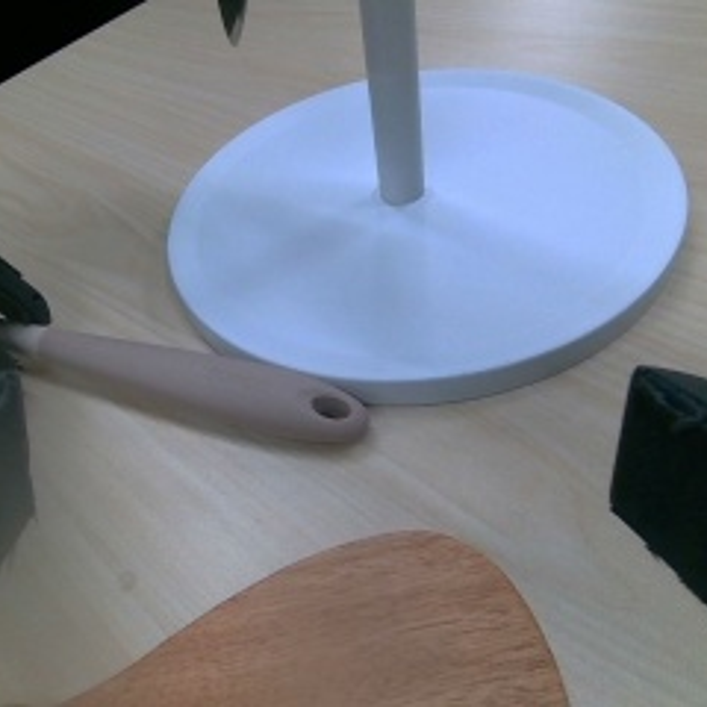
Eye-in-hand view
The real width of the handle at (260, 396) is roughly 2 cm.
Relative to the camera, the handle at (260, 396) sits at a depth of 22 cm.
